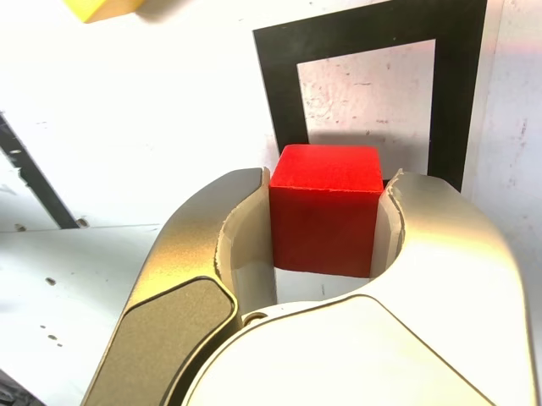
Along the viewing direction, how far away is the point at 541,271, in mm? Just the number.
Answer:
205
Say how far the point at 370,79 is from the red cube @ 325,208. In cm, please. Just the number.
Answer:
8.1
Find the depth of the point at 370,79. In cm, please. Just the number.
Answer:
15.7
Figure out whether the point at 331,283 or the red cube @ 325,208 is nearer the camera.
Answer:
red cube @ 325,208
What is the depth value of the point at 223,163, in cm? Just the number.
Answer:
19.9
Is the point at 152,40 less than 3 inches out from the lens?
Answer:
No
